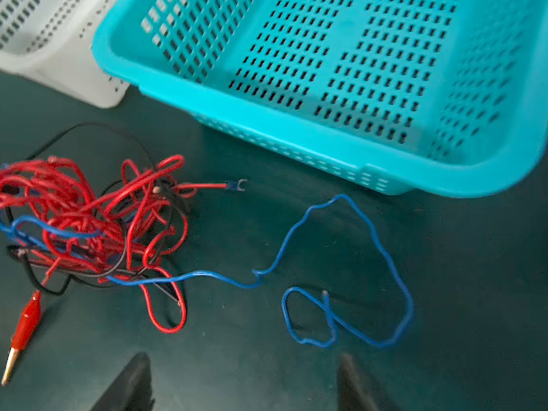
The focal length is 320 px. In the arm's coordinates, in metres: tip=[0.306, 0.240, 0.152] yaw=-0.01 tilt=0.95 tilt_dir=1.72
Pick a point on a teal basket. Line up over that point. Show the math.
Teal basket: at (265, 112)
Going straight down, the gripper lands at: (285, 363)
Gap right in the picture: about 0.009 m (measured in the arm's xy plane; from this camera angle, the point appears left of the landing spot)
Gap up in the picture: about 0.111 m
Picture right, in the arm's axes = (cos(yaw), sin(yaw)) = (cos(-0.01), sin(-0.01)) = (1.000, -0.010)
Picture up, in the arm's axes = (-sin(yaw), cos(yaw)) = (0.010, 1.000)
Move = gap right * picture right + gap up * picture up = 0.009 * (1.000, -0.010) + 0.111 * (0.010, 1.000) = (0.010, 0.111) m
Goal = tip + move = (0.306, 0.240) + (0.010, 0.111) = (0.316, 0.351) m
Length of the move = sqrt(0.010^2 + 0.111^2) = 0.111 m
Lined up to begin with (within 0.02 m)? 0.111 >= 0.02, so no
